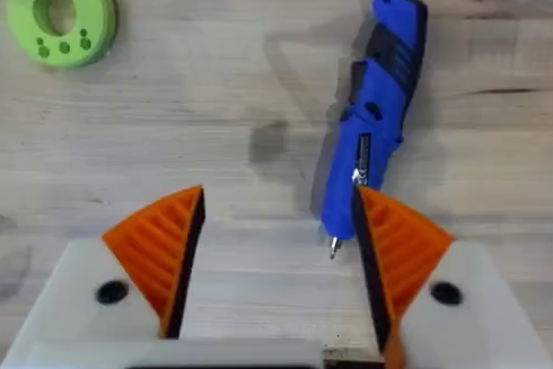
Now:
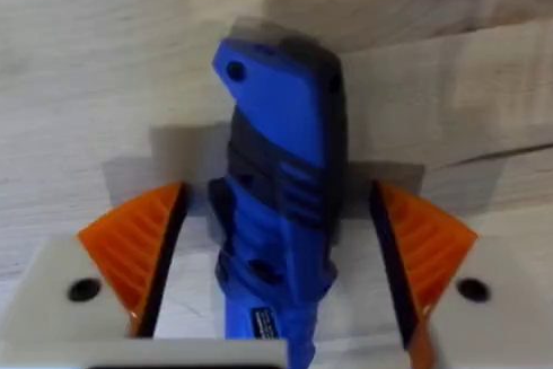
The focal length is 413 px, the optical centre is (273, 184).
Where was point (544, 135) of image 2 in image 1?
[520, 83]
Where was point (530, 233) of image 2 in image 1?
[514, 150]
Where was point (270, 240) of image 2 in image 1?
[379, 91]
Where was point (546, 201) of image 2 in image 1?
[522, 128]
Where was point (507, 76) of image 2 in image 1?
[500, 45]
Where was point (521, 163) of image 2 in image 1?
[508, 99]
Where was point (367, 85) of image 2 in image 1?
[432, 38]
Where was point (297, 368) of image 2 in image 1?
[378, 176]
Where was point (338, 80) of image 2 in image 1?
[426, 14]
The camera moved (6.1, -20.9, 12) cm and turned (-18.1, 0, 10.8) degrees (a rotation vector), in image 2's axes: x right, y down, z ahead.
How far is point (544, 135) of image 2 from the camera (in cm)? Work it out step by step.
In image 1: (520, 83)
Lens distortion: small
Corrected for the turn = (520, 83) rotated by (18.1, 0, -10.8) degrees = (520, -128)
Disparity in y = -128 − 135 = -263 px
Pixels from centre = -128 − 184 = -312 px
Depth = (focal length × move down − pixels from centre × move ahead) ÷ disparity = (413 × (-20.9) − (-312) × 12) ÷ (-263) = (-8631.7 − (-3744)) ÷ (-263) = -4887.7 ÷ (-263) = 18.6 cm
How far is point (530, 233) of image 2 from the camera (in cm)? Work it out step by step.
In image 1: (514, 150)
Lens distortion: small
Corrected for the turn = (514, 150) rotated by (18.1, 0, -10.8) degrees = (513, -40)
Disparity in y = -40 − 233 = -273 px
Pixels from centre = -40 − 184 = -224 px
Depth = (focal length × move down − pixels from centre × move ahead) ÷ disparity = (413 × (-20.9) − (-224) × 12) ÷ (-273) = (-8631.7 − (-2688)) ÷ (-273) = -5943.7 ÷ (-273) = 21.8 cm
